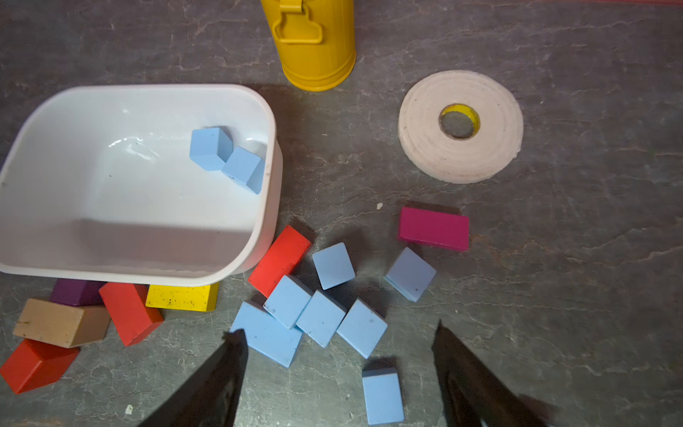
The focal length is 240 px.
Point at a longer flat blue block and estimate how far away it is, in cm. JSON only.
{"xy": [268, 338], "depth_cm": 20.6}
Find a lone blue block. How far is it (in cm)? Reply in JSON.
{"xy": [382, 395], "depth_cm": 18.8}
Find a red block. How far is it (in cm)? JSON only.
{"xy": [279, 259], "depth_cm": 22.2}
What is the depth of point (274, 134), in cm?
20.0
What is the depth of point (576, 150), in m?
0.241
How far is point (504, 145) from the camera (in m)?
0.238
